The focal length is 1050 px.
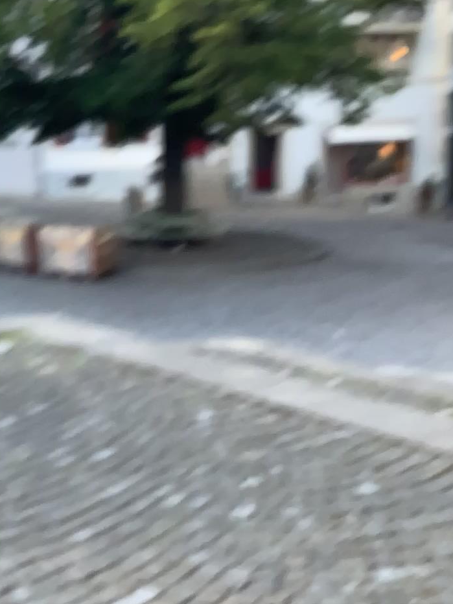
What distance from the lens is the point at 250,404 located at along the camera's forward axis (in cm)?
454

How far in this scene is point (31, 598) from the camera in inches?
112

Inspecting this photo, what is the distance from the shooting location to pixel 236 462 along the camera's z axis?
3.85 meters

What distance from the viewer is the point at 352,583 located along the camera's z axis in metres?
2.84

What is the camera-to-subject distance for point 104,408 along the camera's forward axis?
4.51 m

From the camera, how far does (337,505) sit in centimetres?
340

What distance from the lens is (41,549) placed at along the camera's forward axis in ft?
10.3

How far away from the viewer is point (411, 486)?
355 centimetres
